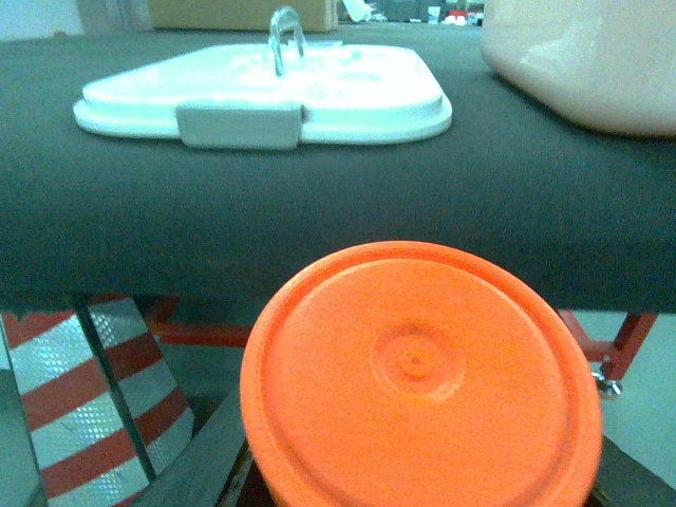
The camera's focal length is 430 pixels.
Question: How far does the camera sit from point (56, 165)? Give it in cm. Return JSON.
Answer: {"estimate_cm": 20.5}

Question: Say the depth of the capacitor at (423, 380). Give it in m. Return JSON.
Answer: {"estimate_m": 0.063}

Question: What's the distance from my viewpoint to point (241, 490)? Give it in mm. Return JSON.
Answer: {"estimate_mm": 63}

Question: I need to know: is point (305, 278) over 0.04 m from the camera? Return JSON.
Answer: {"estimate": true}

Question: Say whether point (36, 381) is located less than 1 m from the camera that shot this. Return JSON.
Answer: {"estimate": true}

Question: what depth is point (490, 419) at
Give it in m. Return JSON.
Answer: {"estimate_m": 0.060}

